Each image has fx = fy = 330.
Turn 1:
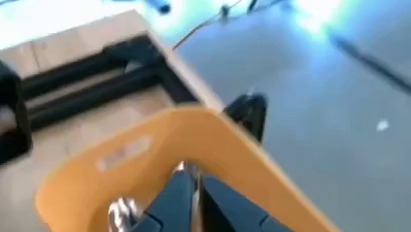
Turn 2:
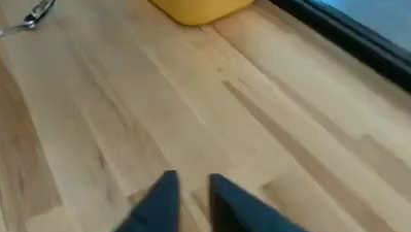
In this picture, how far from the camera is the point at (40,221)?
23.2 centimetres
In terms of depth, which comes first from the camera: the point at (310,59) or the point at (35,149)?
the point at (35,149)
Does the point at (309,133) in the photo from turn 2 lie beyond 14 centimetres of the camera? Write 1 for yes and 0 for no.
1
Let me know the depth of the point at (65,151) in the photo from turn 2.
27.6 centimetres
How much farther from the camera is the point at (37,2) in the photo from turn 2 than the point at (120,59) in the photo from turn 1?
8.2 centimetres
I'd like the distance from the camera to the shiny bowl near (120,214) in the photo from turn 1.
23.1 centimetres
